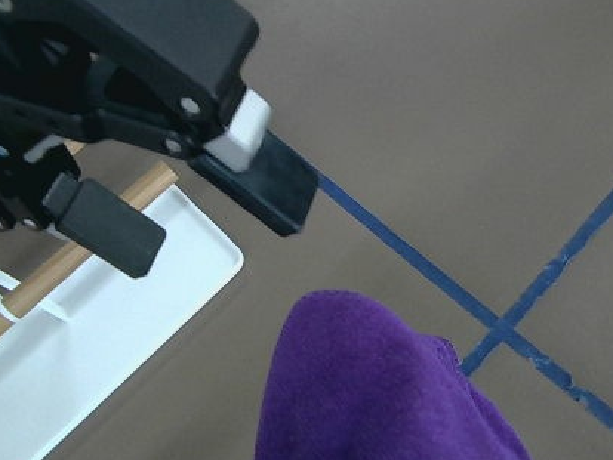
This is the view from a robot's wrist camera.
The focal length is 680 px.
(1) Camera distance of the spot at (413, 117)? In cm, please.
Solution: About 50.8 cm.
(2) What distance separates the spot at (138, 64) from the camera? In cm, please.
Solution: It's about 16.7 cm away.
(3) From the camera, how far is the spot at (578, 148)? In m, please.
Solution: Roughly 0.465 m from the viewpoint.
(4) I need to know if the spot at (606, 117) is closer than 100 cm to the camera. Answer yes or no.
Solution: yes
